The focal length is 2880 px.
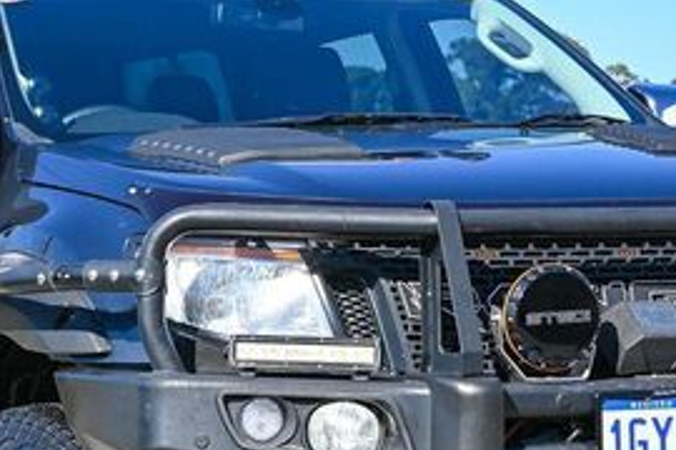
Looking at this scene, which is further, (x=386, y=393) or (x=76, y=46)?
(x=76, y=46)

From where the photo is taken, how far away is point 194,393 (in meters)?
5.31

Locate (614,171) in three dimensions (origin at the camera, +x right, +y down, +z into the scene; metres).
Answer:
(0.55, -0.11, 5.77)

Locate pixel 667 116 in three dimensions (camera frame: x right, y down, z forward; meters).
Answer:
(0.83, -0.27, 7.28)

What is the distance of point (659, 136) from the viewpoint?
20.5ft

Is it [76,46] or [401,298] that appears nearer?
[401,298]

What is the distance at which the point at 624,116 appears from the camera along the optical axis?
7.09m

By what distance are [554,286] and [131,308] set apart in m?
0.81

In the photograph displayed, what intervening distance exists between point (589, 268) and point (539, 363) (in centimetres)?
25

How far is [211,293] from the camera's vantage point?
5461 mm

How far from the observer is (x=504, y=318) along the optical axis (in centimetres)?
541

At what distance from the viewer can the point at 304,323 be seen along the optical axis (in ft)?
17.8

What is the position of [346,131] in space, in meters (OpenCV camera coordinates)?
(0.02, -0.21, 6.35)

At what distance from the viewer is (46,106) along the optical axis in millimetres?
6553

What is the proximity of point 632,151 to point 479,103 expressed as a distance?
0.99 meters

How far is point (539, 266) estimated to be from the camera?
5479mm

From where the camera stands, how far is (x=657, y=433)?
5.37 metres

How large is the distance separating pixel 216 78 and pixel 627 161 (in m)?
1.24

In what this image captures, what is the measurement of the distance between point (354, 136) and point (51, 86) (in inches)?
31.5

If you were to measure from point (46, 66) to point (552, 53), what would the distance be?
4.57ft

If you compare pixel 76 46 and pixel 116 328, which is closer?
pixel 116 328
